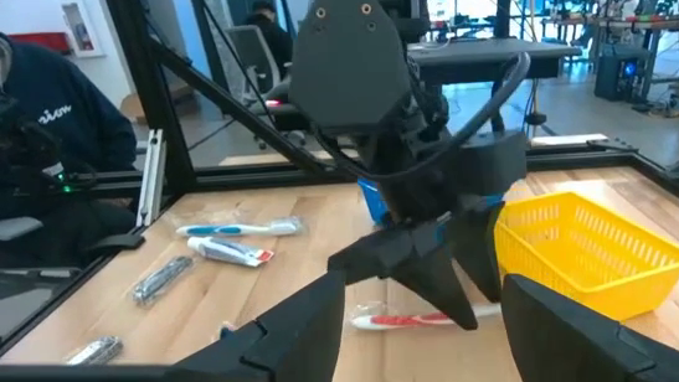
To get the toothpaste tube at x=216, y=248 out of the picture by the shortest sideways route, do I slide it left or right?
Options: left | right
Answer:
left
Is a right pan the correct fix for the toothpaste tube being off-centre?
Options: no | yes
Answer:
no
